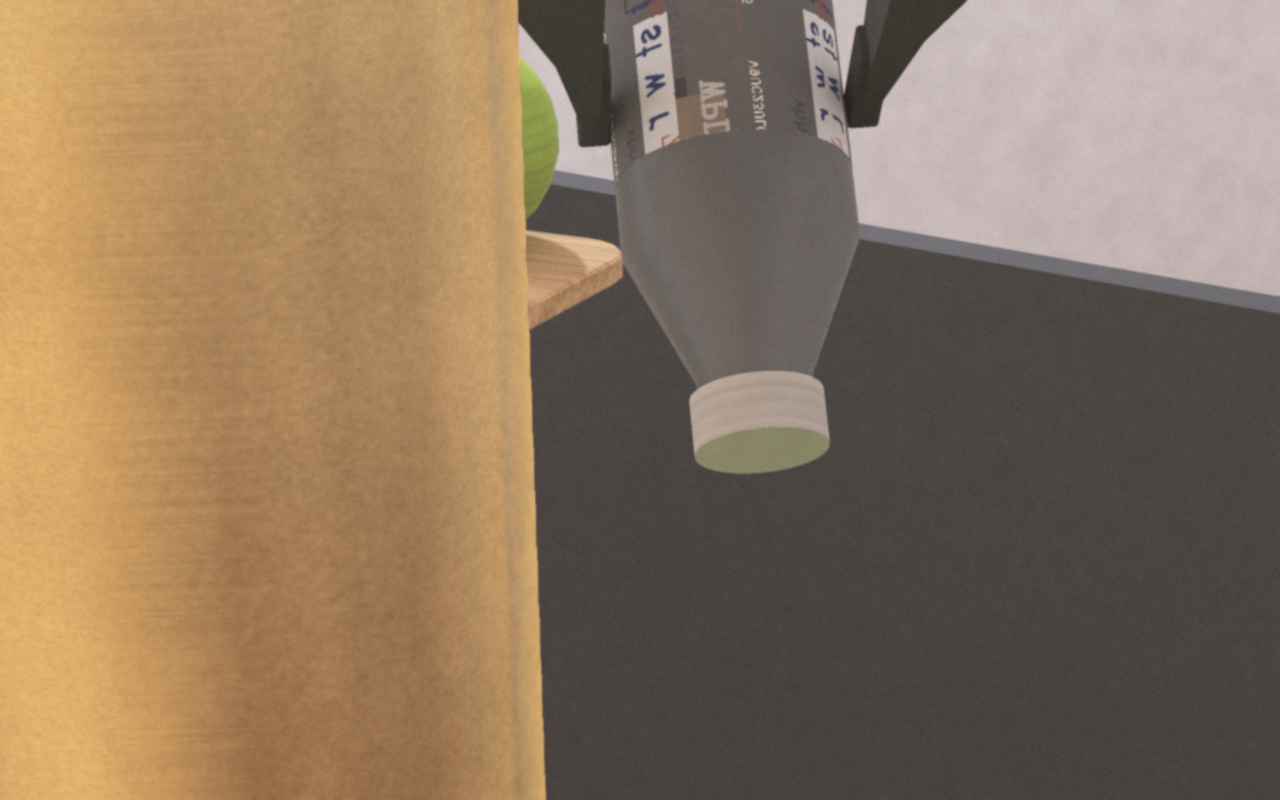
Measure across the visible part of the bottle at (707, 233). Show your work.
Actual size ≈ 5.4 cm
Endpoints: (620, 242), (858, 219)
Size in the image = √((858 − 620)² + (242 − 219)²) = 239 px
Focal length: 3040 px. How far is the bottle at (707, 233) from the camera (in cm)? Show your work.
Distance = focal length × actual size ÷ size in the image = 3040 × 5.4 ÷ 239 = 68.7 cm
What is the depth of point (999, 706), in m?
1.17
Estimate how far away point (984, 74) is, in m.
4.46
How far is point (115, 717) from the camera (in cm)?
36.6
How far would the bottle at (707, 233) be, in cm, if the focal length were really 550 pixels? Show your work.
Distance = focal length × actual size ÷ size in the image = 550 × 5.4 ÷ 239 = 12.4 cm
